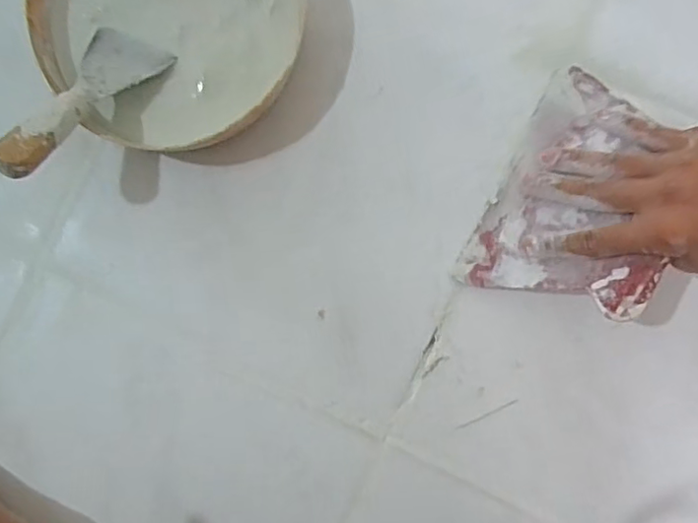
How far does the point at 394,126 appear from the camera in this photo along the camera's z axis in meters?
0.437

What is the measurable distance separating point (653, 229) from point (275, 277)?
249 mm

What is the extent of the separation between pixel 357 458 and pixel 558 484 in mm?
145

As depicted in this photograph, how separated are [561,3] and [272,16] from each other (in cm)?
21.2

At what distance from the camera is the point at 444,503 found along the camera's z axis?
430mm

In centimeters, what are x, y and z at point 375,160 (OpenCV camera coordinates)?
(1.9, -7.6, 43.6)

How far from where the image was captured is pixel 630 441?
0.430 metres

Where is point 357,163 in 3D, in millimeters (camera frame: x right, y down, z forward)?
(6, -74, 437)

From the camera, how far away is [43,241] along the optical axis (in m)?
0.451

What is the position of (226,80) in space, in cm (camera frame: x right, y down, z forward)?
(-9.4, -13.8, 43.7)

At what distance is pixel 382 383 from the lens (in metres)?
0.437

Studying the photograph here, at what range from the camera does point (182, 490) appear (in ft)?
1.417

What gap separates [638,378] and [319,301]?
23.3 centimetres

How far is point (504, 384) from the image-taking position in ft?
1.417

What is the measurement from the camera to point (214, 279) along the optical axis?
44.0 cm

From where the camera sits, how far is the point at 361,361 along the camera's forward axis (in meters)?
0.438

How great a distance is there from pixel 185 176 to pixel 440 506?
1.024 feet

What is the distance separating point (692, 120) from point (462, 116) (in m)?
0.158
